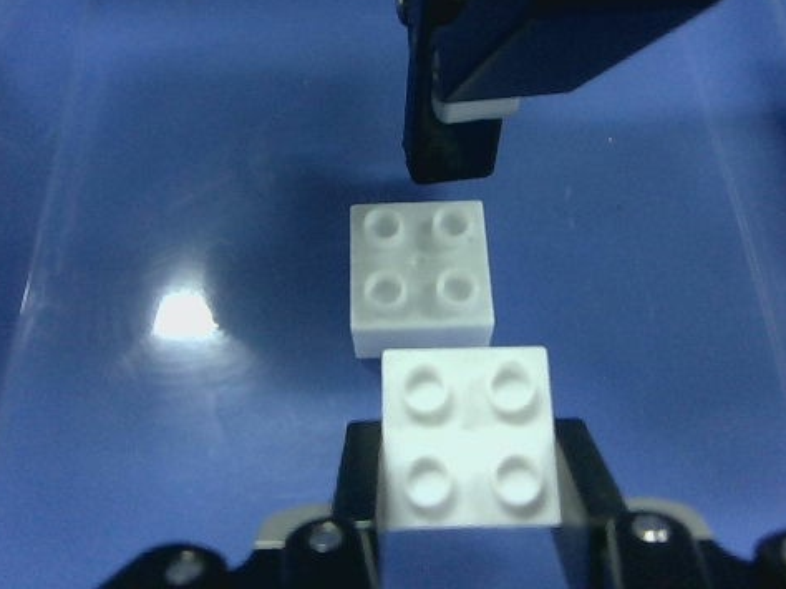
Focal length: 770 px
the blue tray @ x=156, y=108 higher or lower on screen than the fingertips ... Higher.
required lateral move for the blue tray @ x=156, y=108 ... Left.
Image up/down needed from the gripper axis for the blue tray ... Up.
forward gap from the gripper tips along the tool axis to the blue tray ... 72mm.
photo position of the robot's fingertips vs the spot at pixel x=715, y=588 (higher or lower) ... Higher.
